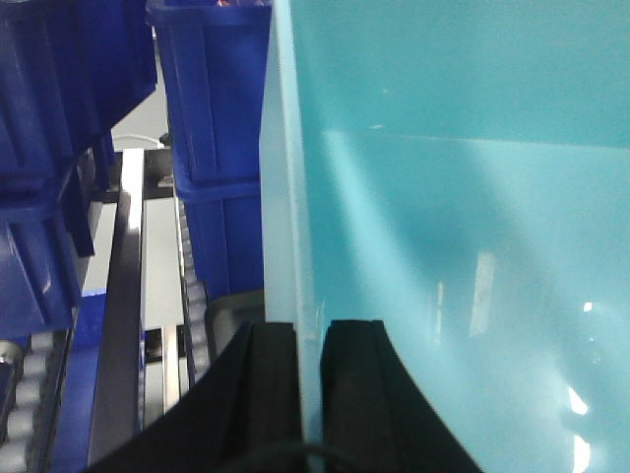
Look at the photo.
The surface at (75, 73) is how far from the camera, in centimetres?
about 52.4 centimetres
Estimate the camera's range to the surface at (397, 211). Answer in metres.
about 0.234 metres
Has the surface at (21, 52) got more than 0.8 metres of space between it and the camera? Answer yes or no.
no
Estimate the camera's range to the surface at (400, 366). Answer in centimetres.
about 9.7 centimetres
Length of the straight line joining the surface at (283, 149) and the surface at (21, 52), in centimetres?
about 37.5 centimetres
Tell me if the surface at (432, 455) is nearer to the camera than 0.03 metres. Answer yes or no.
no
